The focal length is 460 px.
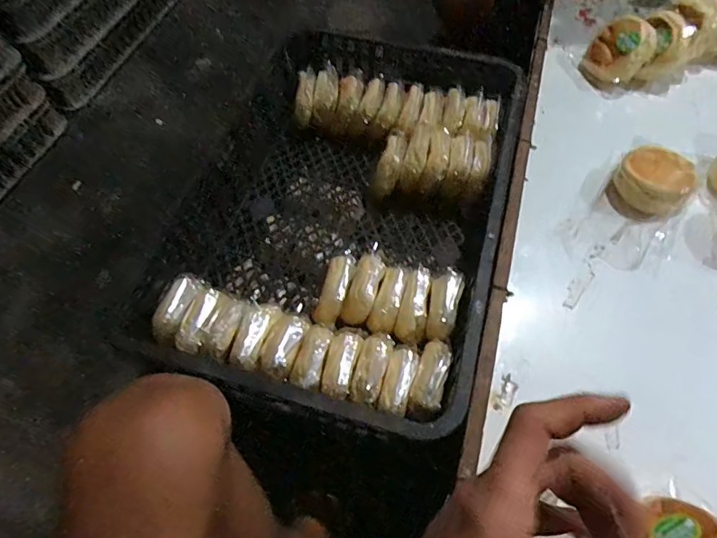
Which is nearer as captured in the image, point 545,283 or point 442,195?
point 545,283

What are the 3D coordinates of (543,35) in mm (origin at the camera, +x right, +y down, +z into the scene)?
(314, -395, 773)

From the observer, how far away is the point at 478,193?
0.702m

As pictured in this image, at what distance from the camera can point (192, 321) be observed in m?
0.575

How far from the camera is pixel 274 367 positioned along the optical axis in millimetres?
540

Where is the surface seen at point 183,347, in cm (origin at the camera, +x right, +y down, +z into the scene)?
(-20.8, 9.4, 55.4)

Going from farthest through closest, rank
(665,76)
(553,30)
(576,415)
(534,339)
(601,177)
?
(553,30)
(665,76)
(601,177)
(534,339)
(576,415)

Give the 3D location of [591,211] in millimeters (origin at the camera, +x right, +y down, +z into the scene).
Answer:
(301, -74, 587)

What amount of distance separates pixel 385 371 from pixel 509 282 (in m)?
0.179

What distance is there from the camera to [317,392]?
0.531 m

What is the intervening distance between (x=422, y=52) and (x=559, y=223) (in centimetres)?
42.1

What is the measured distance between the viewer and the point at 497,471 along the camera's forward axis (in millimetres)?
188

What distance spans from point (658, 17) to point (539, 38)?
17.1 cm

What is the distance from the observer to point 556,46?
2.504 feet

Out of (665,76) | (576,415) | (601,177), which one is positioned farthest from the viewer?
(665,76)

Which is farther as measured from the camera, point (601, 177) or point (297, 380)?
point (601, 177)

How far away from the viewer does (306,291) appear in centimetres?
71.8

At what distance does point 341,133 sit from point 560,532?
69.5 centimetres

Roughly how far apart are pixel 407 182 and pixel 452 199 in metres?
0.074

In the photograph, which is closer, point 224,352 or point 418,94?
point 224,352

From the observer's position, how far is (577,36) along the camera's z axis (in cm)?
78.5

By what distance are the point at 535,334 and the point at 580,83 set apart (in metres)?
0.451

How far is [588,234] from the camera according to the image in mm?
573
